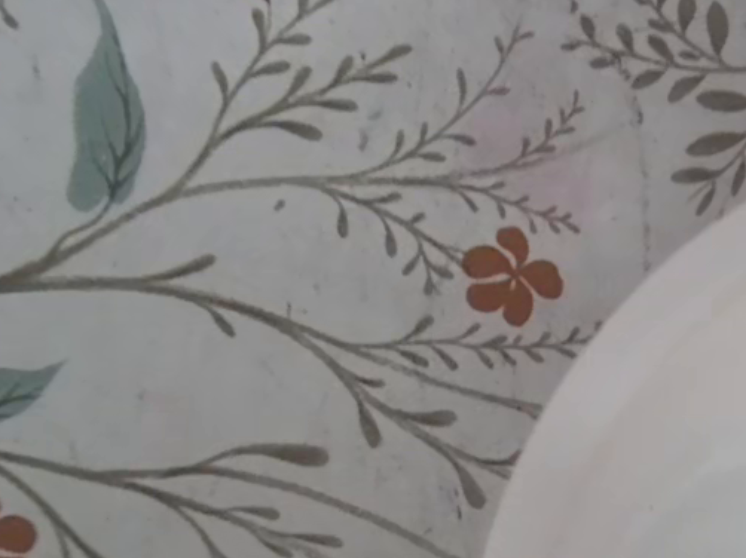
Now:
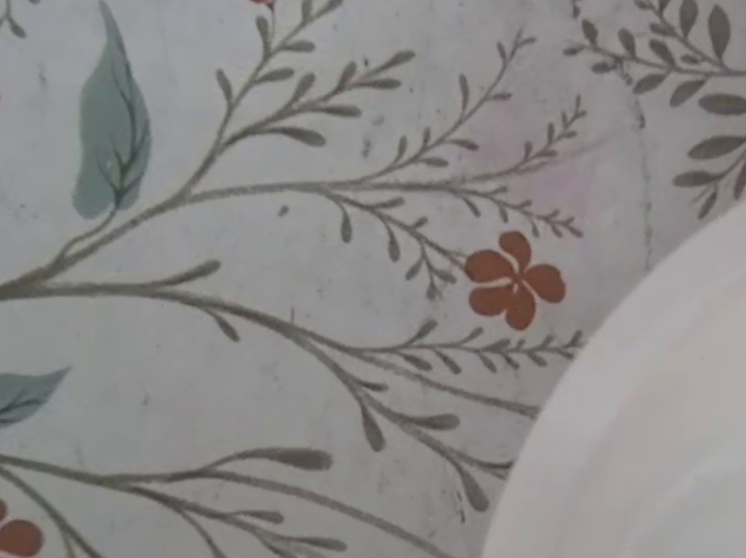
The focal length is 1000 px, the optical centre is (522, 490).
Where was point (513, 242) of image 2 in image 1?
[510, 238]
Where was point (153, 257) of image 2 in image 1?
[148, 251]
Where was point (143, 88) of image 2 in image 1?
[138, 80]
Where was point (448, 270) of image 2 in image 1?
[445, 266]
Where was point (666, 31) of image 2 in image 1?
[664, 27]
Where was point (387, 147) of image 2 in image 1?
[384, 142]
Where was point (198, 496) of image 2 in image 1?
[193, 492]
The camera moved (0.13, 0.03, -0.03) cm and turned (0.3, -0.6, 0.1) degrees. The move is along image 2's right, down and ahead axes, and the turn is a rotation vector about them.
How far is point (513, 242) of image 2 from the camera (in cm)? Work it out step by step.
In image 1: (510, 238)
Lens distortion: small, but non-square pixels can throw off triangulation
Depth by eye ≈ 15.6 cm
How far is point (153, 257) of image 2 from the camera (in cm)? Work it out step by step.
In image 1: (148, 251)
Lens distortion: small, but non-square pixels can throw off triangulation
Depth by eye ≈ 15.9 cm
